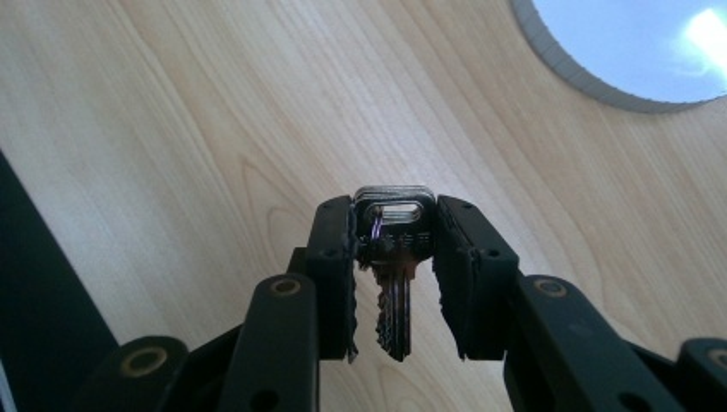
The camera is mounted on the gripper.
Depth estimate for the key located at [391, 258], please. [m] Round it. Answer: 0.10
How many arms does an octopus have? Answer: An octopus has eight arms.
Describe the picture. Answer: A black gripper holds some metal keys above a light wood-grain surface, with a shiny round object in the upper right corner.
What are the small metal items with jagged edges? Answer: They are keys.
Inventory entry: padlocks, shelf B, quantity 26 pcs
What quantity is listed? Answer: 26 pcs
